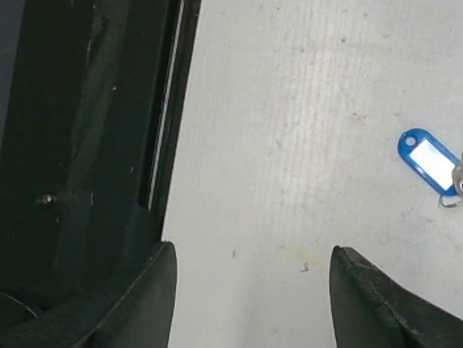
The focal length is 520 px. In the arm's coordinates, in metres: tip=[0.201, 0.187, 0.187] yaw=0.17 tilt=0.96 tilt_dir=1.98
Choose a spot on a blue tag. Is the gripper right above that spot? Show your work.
Blue tag: pixel (421, 150)
Going straight down, the gripper lands at: (350, 239)
Gap right in the picture ~ 0.043 m
Gap up in the picture ~ 0.056 m
Picture right, in the arm's axes = (cos(yaw), sin(yaw)) = (cos(0.17), sin(0.17)) = (0.986, 0.169)
Picture up, in the arm's axes = (-sin(yaw), cos(yaw)) = (-0.169, 0.986)
Move = gap right * picture right + gap up * picture up = 0.043 * (0.986, 0.169) + 0.056 * (-0.169, 0.986) = (0.033, 0.062) m
Target = tip + move = (0.201, 0.187) + (0.033, 0.062) = (0.234, 0.249) m
Length of the move = sqrt(0.033**2 + 0.062**2) = 0.070 m
Lined up (within 0.02 m)? 0.070 >= 0.02, so no
